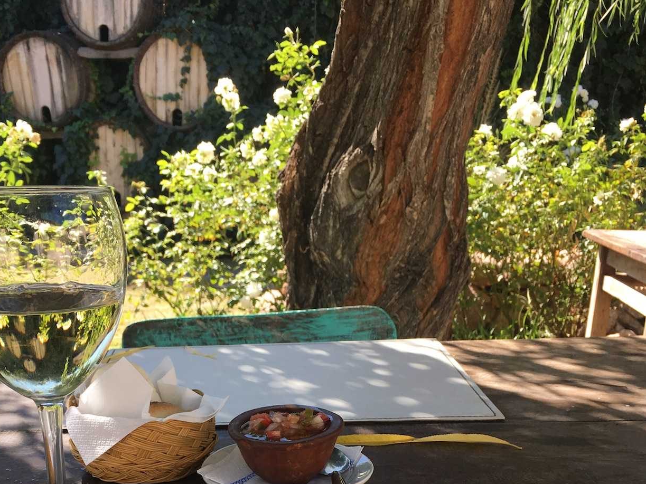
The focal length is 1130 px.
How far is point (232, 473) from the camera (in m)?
0.92
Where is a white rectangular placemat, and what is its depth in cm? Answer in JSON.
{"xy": [333, 377], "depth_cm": 122.3}
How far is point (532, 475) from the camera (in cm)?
95.5
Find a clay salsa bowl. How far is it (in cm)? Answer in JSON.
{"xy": [286, 452], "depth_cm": 88.1}
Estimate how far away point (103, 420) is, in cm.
92.5
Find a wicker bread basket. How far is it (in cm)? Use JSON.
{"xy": [152, 451], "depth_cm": 92.3}
